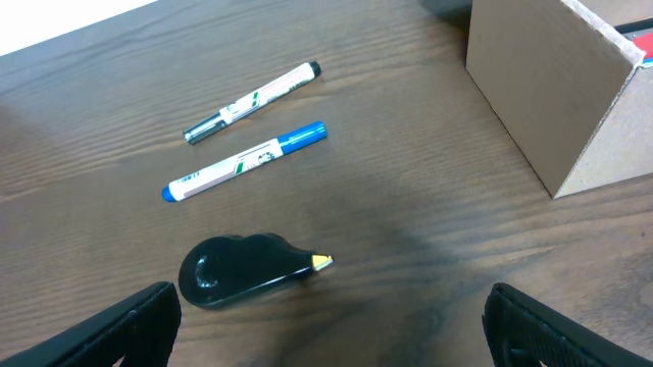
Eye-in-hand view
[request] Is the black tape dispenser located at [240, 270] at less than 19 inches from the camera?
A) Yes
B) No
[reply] A
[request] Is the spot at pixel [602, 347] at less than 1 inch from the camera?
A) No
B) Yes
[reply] A
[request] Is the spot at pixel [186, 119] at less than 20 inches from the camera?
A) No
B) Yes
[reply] B
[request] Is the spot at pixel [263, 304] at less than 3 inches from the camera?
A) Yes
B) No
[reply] B
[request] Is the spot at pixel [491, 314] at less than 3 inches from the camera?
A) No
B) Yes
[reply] A
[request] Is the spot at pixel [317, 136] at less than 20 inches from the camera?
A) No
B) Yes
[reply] B
